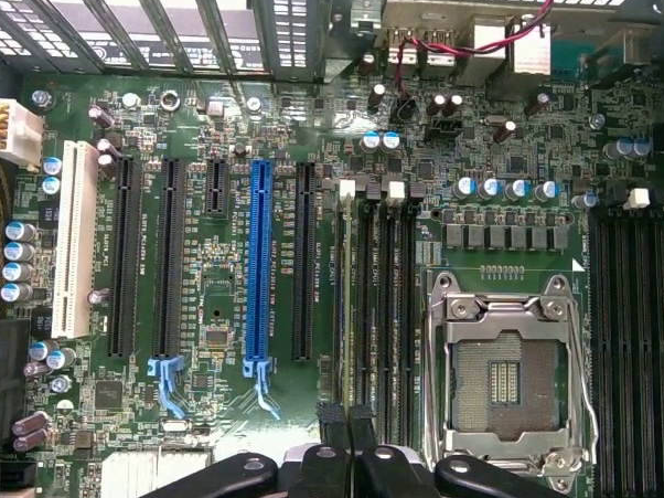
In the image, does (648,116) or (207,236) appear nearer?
(207,236)

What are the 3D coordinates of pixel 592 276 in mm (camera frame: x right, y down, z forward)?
(128, 14, 214)

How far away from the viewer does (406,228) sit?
207 millimetres

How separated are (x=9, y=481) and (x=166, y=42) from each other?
0.202 m

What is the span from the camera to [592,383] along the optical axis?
0.681ft

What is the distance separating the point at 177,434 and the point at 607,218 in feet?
0.748

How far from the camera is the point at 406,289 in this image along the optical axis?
0.675 ft

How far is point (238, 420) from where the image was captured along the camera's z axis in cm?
19.6

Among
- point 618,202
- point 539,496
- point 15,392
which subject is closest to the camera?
point 539,496

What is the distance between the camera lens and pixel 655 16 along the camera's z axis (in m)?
0.191

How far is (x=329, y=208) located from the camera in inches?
8.20

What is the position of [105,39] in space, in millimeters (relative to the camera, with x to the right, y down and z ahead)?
(-95, -88, 180)

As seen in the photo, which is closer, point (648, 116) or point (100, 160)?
point (100, 160)

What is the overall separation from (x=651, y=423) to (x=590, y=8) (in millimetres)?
192

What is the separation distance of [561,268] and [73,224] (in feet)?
0.750

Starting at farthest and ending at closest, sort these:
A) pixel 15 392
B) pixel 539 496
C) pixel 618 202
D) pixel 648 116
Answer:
pixel 648 116
pixel 618 202
pixel 15 392
pixel 539 496

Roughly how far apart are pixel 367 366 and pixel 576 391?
10.1 cm

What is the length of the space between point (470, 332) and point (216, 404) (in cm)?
12.1

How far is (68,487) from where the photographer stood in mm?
189

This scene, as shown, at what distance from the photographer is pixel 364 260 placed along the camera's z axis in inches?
8.11

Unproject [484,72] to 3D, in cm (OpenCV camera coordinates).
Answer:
(7.1, -8.3, 20.5)

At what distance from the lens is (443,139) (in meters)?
0.216
